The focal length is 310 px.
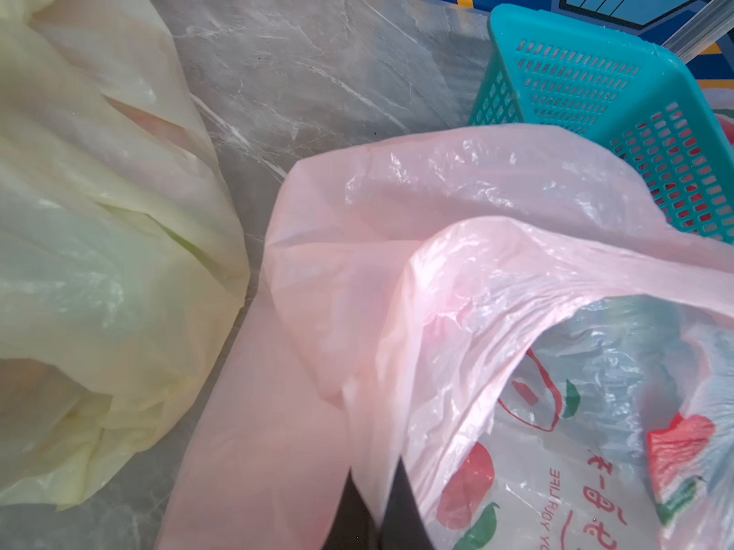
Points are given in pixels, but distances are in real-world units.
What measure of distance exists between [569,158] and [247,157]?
9.05 inches

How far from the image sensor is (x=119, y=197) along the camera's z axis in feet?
0.414

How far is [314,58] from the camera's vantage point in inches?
12.16

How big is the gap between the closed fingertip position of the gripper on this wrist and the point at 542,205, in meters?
0.106

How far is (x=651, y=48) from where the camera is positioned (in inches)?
11.70

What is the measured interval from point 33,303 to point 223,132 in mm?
197

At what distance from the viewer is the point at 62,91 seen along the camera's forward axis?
0.126m

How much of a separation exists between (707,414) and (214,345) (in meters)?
0.249

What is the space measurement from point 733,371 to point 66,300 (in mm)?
280

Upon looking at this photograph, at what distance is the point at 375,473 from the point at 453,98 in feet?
1.241

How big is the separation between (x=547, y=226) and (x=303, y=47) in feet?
0.996

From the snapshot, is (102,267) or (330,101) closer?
(102,267)

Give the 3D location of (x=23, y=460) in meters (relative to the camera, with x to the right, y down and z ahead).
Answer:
(-0.146, 0.074, 0.138)

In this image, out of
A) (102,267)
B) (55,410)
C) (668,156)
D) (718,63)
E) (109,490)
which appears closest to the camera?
(102,267)

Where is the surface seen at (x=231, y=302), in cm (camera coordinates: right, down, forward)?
(-7.6, 1.4, 17.8)

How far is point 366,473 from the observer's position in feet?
0.241

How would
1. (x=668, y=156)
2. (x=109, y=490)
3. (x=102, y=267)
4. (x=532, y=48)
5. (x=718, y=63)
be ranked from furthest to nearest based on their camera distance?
(x=718, y=63), (x=668, y=156), (x=532, y=48), (x=109, y=490), (x=102, y=267)

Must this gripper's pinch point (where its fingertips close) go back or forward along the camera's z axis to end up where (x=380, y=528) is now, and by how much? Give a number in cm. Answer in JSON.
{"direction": "back", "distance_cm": 3.4}

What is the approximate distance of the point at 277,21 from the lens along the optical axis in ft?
1.017

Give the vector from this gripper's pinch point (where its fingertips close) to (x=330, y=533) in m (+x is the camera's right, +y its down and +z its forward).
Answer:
(-0.011, -0.002, -0.035)

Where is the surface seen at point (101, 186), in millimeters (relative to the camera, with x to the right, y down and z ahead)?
(-102, -32, 122)

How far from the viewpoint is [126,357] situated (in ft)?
0.412

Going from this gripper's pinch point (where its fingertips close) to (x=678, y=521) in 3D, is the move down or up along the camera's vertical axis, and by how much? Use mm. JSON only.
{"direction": "down", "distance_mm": 61}

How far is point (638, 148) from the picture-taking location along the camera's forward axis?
1.119 feet

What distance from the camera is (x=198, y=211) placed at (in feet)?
0.563

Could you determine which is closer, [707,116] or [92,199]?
[92,199]

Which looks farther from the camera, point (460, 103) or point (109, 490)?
point (460, 103)
